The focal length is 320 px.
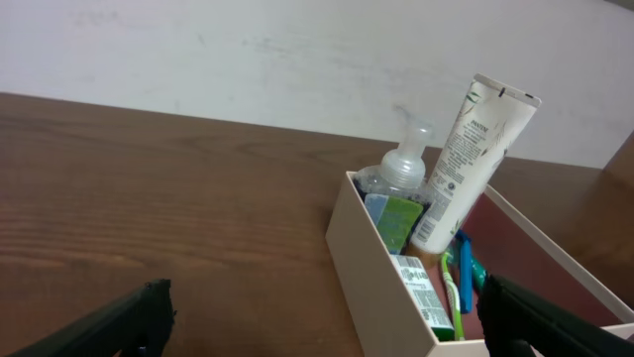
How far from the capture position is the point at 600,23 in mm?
639

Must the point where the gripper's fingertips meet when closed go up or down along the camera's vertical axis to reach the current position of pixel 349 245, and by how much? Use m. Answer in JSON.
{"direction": "down", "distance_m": 0.030}

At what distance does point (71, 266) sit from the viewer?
0.27 metres

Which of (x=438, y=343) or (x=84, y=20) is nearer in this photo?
(x=438, y=343)

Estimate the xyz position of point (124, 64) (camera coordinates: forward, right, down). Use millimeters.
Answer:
(507, -309, -182)

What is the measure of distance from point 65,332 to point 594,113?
3.371 feet

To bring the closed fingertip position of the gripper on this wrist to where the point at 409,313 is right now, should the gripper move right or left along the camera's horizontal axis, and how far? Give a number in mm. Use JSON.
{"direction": "right", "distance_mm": 59}

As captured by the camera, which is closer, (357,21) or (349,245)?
(349,245)

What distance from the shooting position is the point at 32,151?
39.1cm

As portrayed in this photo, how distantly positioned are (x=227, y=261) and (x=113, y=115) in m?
0.36

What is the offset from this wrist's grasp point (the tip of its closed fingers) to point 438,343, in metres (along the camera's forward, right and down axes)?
(0.087, 0.069, 0.060)

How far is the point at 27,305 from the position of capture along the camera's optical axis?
238 millimetres

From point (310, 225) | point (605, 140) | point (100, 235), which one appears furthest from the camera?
point (605, 140)

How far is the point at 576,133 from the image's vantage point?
79.5 cm

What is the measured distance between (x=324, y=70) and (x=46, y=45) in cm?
42.8

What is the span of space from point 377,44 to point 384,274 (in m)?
0.46

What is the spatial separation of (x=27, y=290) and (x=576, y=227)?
0.74 metres

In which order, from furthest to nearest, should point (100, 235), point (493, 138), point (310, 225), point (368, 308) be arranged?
point (310, 225) → point (100, 235) → point (493, 138) → point (368, 308)

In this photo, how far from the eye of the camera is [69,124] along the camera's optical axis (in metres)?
0.46

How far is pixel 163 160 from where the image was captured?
0.44 m

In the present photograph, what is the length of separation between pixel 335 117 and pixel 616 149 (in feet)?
2.63

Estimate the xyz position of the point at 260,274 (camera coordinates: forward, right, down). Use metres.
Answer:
(0.314, -0.057, 0.093)

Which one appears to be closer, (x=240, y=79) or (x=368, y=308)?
(x=368, y=308)

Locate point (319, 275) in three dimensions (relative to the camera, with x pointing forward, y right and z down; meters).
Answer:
(0.330, 0.001, 0.099)

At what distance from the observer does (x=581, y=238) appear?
1.713 ft

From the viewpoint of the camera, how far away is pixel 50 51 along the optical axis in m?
0.48

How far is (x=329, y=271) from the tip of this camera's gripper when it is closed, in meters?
0.25
